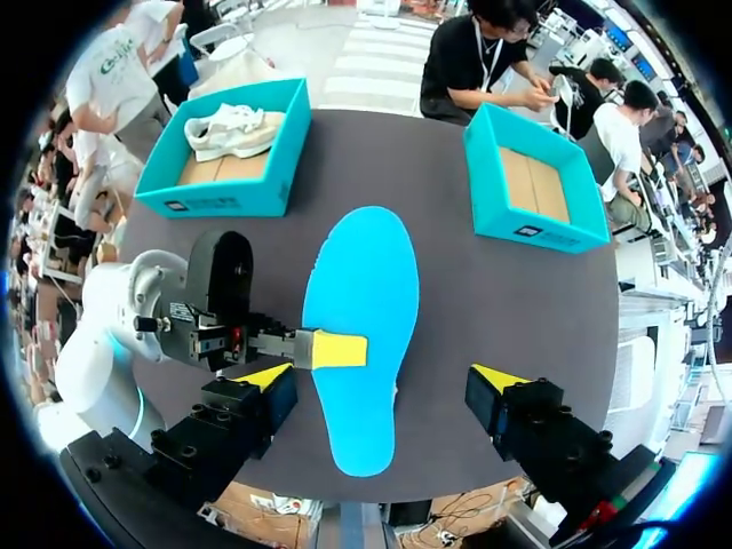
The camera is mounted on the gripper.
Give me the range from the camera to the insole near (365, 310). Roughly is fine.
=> 177 millimeters
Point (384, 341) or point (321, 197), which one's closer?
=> point (384, 341)
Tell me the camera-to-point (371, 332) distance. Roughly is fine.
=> 176 millimeters
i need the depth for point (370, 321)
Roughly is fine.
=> 177 millimeters
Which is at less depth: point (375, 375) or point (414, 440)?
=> point (375, 375)
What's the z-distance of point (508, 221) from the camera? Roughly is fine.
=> 414 millimeters
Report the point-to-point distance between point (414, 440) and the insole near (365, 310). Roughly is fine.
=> 402 millimeters
